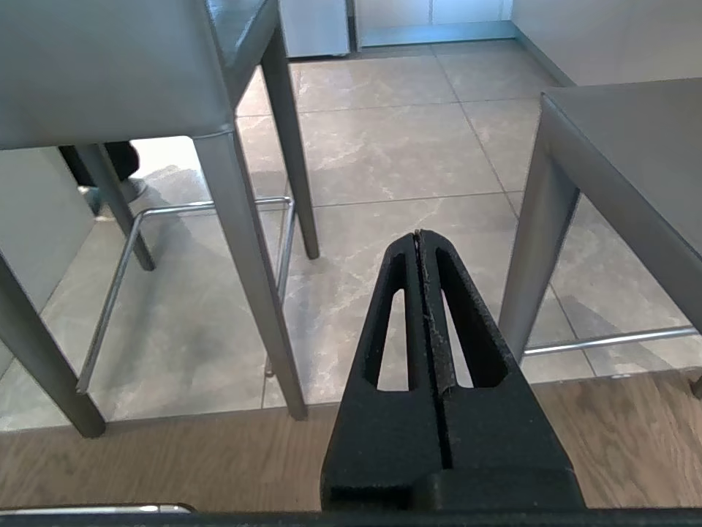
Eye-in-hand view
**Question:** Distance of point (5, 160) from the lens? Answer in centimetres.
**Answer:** 98.3 cm

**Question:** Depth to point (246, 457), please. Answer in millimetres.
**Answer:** 766 mm

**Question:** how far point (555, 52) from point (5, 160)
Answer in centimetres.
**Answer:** 167.4 cm

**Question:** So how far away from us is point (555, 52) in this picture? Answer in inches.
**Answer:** 64.9 in

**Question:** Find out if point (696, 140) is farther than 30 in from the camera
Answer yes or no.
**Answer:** no

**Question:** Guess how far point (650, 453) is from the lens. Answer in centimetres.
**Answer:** 70.5 cm

